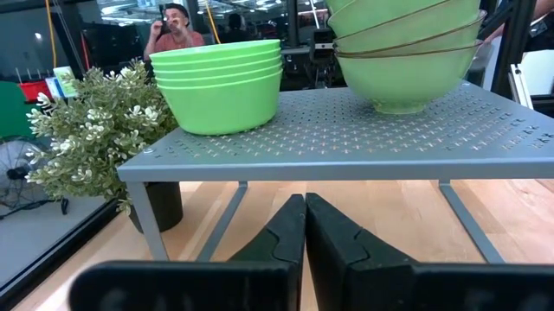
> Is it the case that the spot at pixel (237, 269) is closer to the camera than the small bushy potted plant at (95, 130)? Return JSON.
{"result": true}
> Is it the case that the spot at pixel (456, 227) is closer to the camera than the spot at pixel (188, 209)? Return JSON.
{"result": true}
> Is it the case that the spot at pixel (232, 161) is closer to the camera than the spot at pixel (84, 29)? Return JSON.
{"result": true}
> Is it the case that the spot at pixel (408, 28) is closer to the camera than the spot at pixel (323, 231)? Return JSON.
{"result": false}
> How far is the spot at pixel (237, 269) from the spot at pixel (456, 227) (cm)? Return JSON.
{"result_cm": 37.5}
